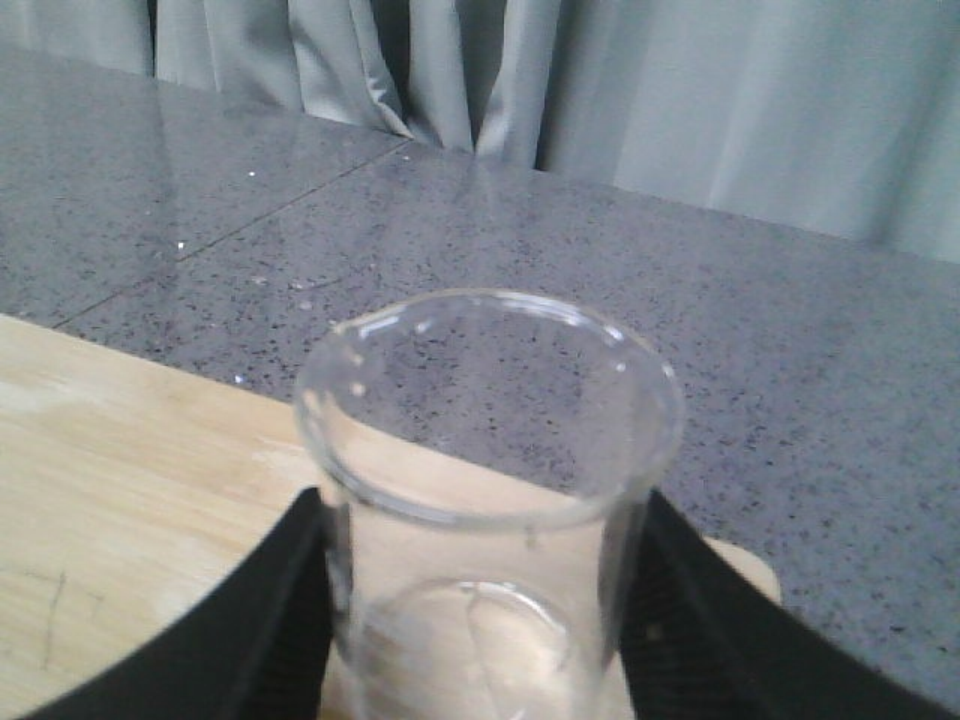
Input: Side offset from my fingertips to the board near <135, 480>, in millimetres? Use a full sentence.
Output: Laterally, the board near <135, 480> lies away from the gripper tips by 73 mm to the left.
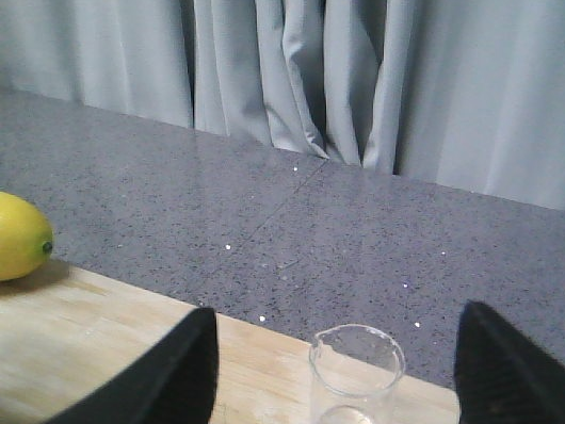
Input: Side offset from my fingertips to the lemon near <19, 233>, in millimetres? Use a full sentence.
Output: Laterally, the lemon near <19, 233> lies away from the gripper tips by 218 mm to the left.
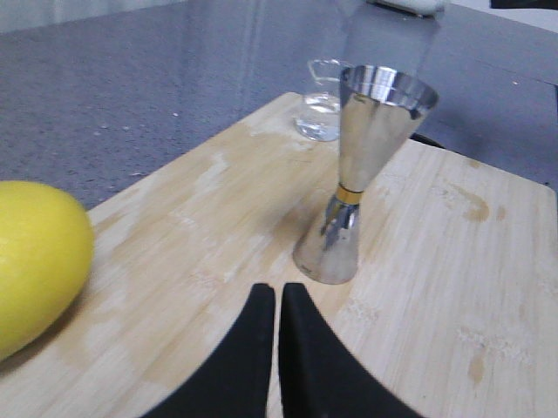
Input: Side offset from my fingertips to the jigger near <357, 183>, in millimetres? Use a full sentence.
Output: Laterally, the jigger near <357, 183> lies away from the gripper tips by 42 mm to the right.
